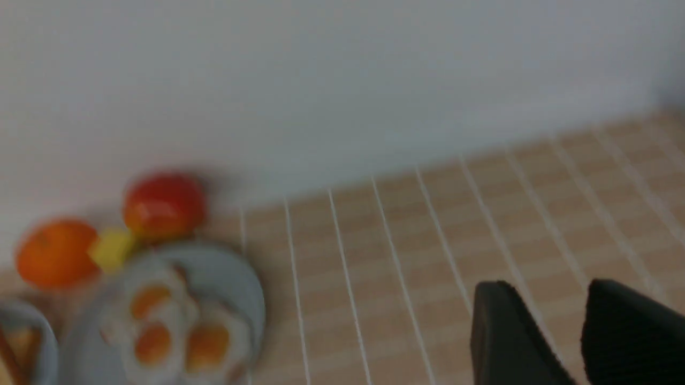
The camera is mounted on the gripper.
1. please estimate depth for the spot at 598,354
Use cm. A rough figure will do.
About 10 cm.
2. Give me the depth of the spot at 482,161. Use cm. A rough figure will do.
About 51 cm.
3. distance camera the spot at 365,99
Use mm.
About 486 mm.
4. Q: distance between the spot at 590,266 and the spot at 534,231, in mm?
About 54 mm.
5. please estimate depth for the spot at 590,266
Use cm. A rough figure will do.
About 41 cm.
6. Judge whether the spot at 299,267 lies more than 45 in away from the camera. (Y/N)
N.
